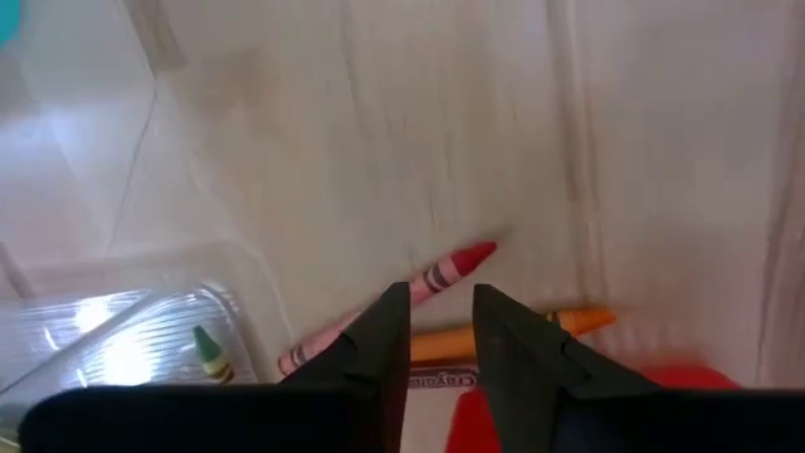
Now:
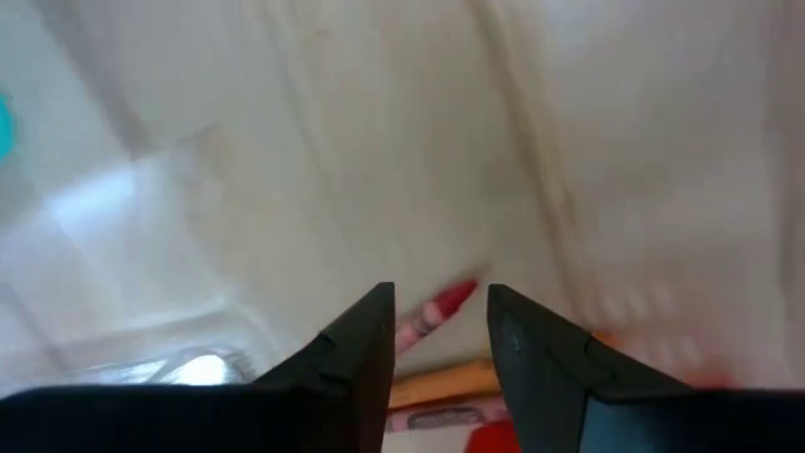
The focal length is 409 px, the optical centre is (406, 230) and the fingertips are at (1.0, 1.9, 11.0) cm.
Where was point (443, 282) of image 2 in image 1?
[462, 241]
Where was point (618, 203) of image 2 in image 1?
[637, 188]
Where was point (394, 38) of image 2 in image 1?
out of view
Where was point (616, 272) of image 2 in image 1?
[623, 253]
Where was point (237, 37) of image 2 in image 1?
out of view
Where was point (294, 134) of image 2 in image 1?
[338, 69]
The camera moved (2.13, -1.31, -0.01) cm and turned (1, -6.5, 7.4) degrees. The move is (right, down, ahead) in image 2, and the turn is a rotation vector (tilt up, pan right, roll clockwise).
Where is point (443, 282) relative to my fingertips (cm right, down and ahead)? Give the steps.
In image 1: (462, 241)
Lens distortion: small
Without the rotation = (462, 241) rotated by (-1, 6.5, -7.4) degrees = (512, 238)
Shift in x = 512 - 443 = 69 px
Pixels from centre = 512 - 406 = 106 px
Depth = (focal length × move right - pixels from centre × move ahead) / shift = (409 × 2.13 - 106 × (-0.01)) / 69 = (871.17 - (-1.06)) / 69 = 872.23 / 69 = 12.6 cm
Right of the camera = (x - centre x) × depth / focal length = (443 - 406) × 12.6 / 409 = 1.1 cm
Down from the camera = (y - centre y) × depth / focal length = (282 - 230) × 12.6 / 409 = 1.6 cm
Offset = (right, down, depth) - fingertips = (1.1, 1.6, 12.6) - (1.0, 1.9, 11.0) = (0.1, -0.3, 1.6) cm
If I closed now, would that point be between the fingertips? no
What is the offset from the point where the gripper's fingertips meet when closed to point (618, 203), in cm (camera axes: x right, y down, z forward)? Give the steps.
In image 1: (637, 188)
Lens distortion: small
Without the rotation = (637, 188) rotated by (-1, 6.5, -7.4) degrees = (694, 158)
Shift in x = 694 - 618 = 76 px
Pixels from centre = 694 - 406 = 288 px
Depth = (focal length × move right - pixels from centre × move ahead) / shift = (409 × 2.13 - 288 × (-0.01)) / 76 = (871.17 - (-2.88)) / 76 = 874.05 / 76 = 11.5 cm
Right of the camera = (x - centre x) × depth / focal length = (618 - 406) × 11.5 / 409 = 6.0 cm
Down from the camera = (y - centre y) × depth / focal length = (203 - 230) × 11.5 / 409 = -0.8 cm
Offset = (right, down, depth) - fingertips = (6.0, -0.8, 11.5) - (1.0, 1.9, 11.0) = (5.0, -2.7, 0.5) cm
If I closed now, would that point be between the fingertips? no
